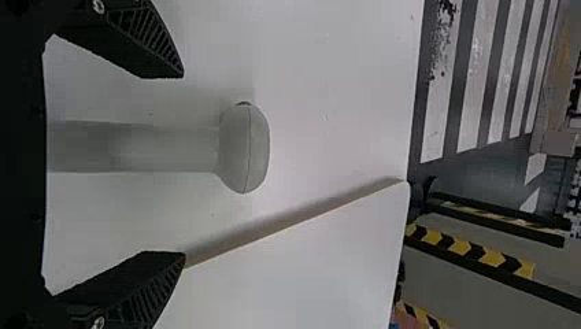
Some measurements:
how far away is point (293, 143) from the camera in this shot
(Unit: cm)
Approx. 32.3 centimetres

Checking: how far is point (474, 45) from point (248, 61)? (Unit: cm)
Approx. 299.8 centimetres

Between point (332, 74) and point (69, 211), which is further from where the shot was taken?
Point (332, 74)

